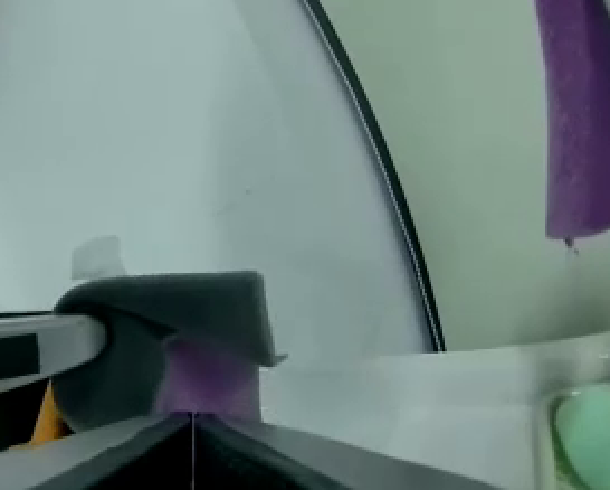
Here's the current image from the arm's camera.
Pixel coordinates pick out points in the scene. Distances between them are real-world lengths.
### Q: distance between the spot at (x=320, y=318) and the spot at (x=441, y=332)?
Straight line: 22.3 centimeters.

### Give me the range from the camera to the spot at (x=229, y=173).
About 37.3 centimeters from the camera.

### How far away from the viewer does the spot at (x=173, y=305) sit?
Roughly 15.1 centimeters.

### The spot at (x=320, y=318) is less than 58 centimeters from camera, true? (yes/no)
Yes

